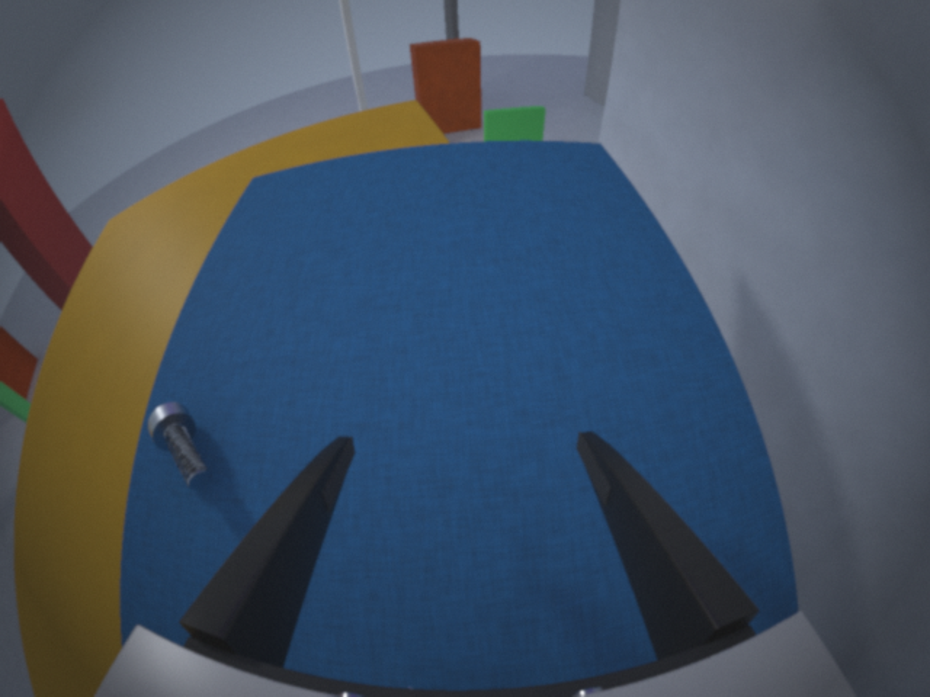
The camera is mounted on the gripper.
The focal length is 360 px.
**Question:** The distance from the gripper fingertips to the bolt @ (x=182, y=447) is what, in inches?
**Answer:** From the end effector fingertips to the bolt @ (x=182, y=447) it is 6.2 inches.

**Question:** Gripper aimed at the surface at (x=423, y=410), within 0.6 inches? (yes/no)
**Answer:** no

**Question:** Please report the left/right offset of the surface at (x=571, y=262) from the gripper. (in inches)
**Answer:** The lateral shift required before the jaws line up with the surface at (x=571, y=262) is 3.0 inches to the right.

**Question:** from the fingertips, is the surface at (x=462, y=164) under 20 inches away
(yes/no)
**Answer:** yes

**Question:** Teleop check — nudging the hand 1 inch forward, would it still be short of the surface at (x=423, y=410)? (yes/no)
**Answer:** yes

**Question:** Find the depth of the surface at (x=571, y=262). (in inches)
**Answer:** The distance from the camera to the surface at (x=571, y=262) is 9.5 inches.

